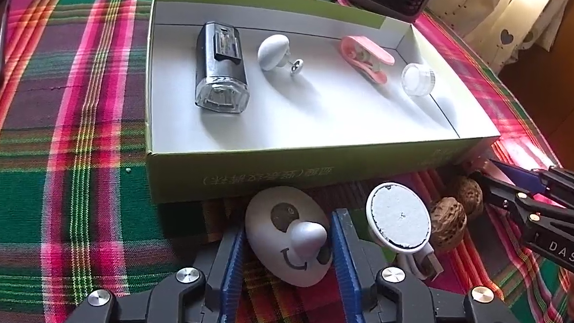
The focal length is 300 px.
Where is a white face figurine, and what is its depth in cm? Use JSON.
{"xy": [287, 226], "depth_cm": 11.1}
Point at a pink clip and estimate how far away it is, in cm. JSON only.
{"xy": [360, 52], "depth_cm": 23.1}
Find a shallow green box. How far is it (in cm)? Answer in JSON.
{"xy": [317, 127], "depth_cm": 18.1}
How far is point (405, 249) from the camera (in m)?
0.11
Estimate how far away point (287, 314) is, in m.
0.11
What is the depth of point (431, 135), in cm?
22.0
